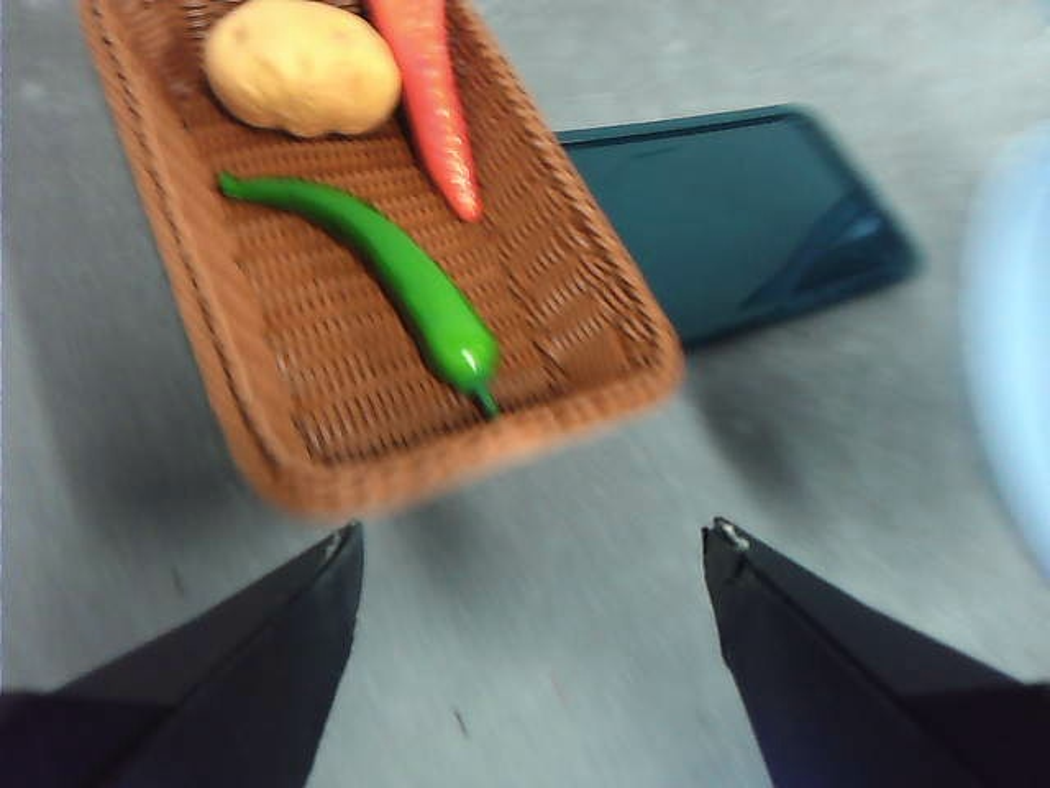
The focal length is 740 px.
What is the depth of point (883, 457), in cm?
42.7
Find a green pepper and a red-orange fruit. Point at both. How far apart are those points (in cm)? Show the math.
Green pepper: pixel (396, 279), depth ≈ 34.5 cm
Red-orange fruit: pixel (430, 102), depth ≈ 39.6 cm
Offset across the image ≈ 10.2 cm
Depth offset = 39.6 - 34.5 = 5.1 cm
Straight-line distance = √(offset across the image² + depth offset²) = √(10.2² + 5.1²) = 11.4 cm
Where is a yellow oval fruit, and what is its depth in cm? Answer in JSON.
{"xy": [304, 68], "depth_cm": 36.1}
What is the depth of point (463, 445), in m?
0.287
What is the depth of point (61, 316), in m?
0.330
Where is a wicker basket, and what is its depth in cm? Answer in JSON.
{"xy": [215, 352], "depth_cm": 27.6}
